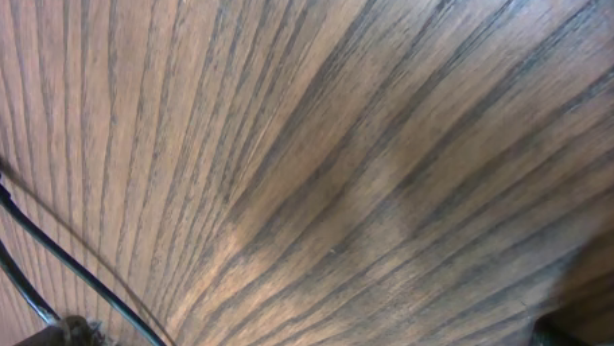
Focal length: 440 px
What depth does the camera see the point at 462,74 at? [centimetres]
7.5 centimetres.
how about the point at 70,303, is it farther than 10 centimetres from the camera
Yes.
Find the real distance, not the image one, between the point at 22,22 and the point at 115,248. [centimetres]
8.9 centimetres.
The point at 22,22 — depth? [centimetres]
13.5 centimetres.
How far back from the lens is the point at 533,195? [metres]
0.079 metres.
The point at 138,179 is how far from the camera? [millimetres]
145 millimetres.
